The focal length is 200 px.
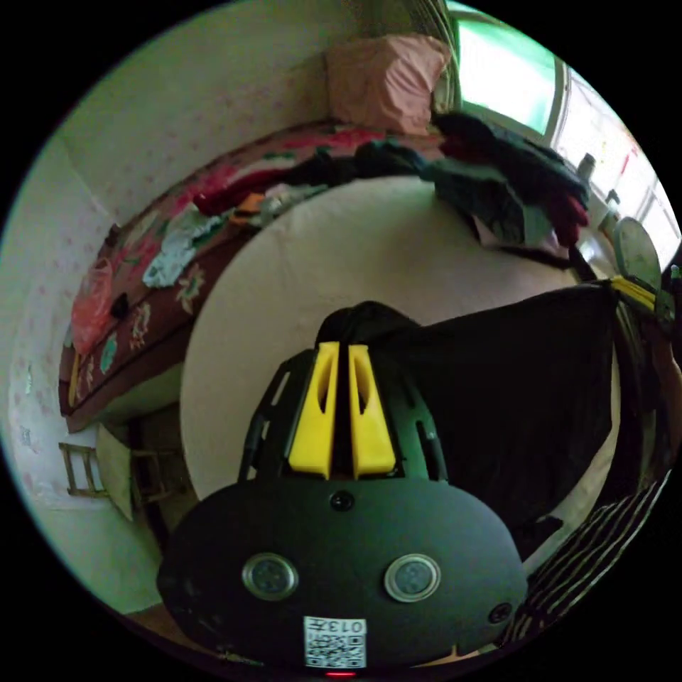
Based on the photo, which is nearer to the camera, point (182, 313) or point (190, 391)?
point (190, 391)

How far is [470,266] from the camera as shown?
308 mm

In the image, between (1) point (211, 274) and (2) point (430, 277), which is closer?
(2) point (430, 277)

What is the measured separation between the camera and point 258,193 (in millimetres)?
493

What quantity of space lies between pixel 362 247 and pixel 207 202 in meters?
0.661

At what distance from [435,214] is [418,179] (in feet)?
0.579

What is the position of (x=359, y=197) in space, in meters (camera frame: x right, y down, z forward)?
(0.038, -0.356, 0.401)

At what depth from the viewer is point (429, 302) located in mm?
293

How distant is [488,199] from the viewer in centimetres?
24.9

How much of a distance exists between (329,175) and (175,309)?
584 millimetres

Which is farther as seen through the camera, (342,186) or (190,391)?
(342,186)

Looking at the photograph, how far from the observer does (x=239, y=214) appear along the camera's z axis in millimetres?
471

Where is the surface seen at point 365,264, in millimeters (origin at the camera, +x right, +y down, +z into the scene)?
(37, -141, 328)

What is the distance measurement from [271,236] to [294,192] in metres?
0.189

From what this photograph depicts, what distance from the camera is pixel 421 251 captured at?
12.87 inches

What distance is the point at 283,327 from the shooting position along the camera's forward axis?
12.03 inches

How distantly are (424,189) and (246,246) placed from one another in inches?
18.08

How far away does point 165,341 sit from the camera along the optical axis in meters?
0.446

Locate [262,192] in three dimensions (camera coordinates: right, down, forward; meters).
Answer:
(-0.259, -0.485, 0.494)

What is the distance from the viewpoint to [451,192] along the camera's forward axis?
1.016 ft

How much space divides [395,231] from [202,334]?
1.388 ft
